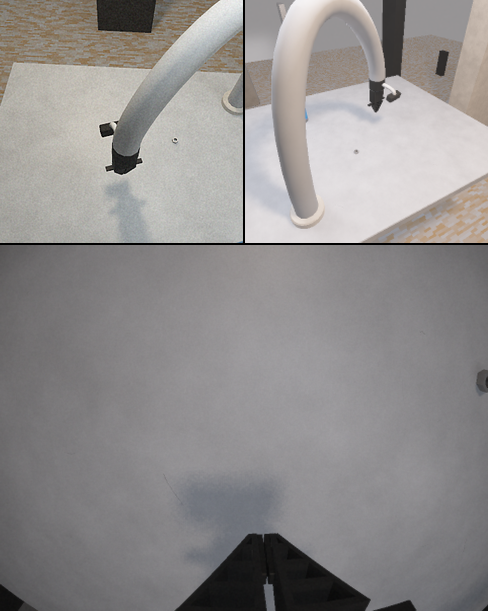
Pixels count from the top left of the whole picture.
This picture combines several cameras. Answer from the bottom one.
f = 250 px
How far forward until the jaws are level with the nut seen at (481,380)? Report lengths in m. 0.045
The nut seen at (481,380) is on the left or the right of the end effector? right
